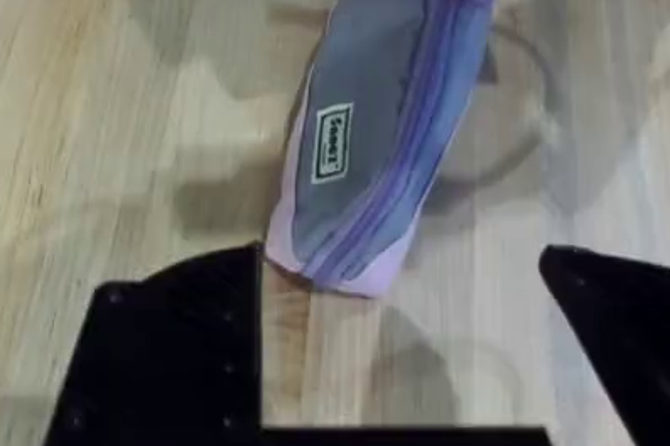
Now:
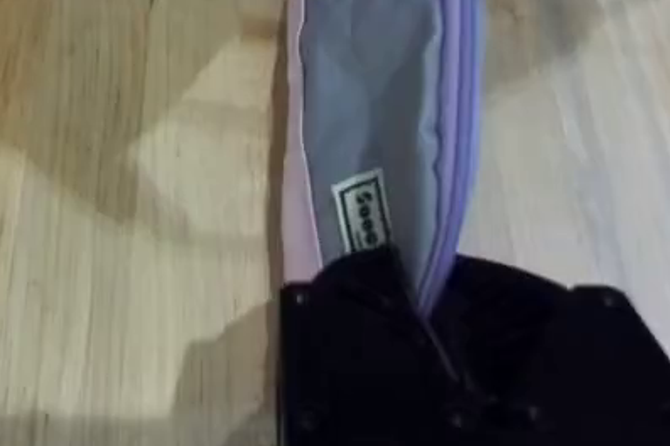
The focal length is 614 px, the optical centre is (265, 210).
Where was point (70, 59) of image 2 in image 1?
[127, 24]
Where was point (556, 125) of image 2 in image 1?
[534, 115]
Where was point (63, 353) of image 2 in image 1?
[96, 241]
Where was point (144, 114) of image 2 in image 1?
[180, 71]
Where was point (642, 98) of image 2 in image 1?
[623, 100]
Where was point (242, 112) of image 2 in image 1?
[258, 77]
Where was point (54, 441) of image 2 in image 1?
[82, 301]
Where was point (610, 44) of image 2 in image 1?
[602, 50]
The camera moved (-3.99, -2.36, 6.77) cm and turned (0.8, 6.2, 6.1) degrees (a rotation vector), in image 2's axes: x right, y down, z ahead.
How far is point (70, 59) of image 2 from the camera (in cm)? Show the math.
Same point in image 1: (127, 24)
Lens distortion: small
Without the rotation = (127, 24) rotated by (-0.8, -6.2, -6.1) degrees = (37, 47)
Parallax in x = 37 - 70 = -33 px
Pixels from centre = 37 - 265 = -228 px
Depth = (focal length × move right - pixels from centre × move ahead) / parallax = (614 × (-3.99) - (-228) × 6.77) / (-33) = (-2449.86 - (-1543.56)) / (-33) = -906.3 / (-33) = 27.5 cm
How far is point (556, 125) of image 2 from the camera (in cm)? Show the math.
Same point in image 1: (534, 115)
Lens distortion: small
Without the rotation = (534, 115) rotated by (-0.8, -6.2, -6.1) degrees = (447, 104)
Parallax in x = 447 - 556 = -109 px
Pixels from centre = 447 - 265 = 182 px
Depth = (focal length × move right - pixels from centre × move ahead) / parallax = (614 × (-3.99) - 182 × 6.77) / (-109) = (-2449.86 - 1232.14) / (-109) = -3682 / (-109) = 33.8 cm
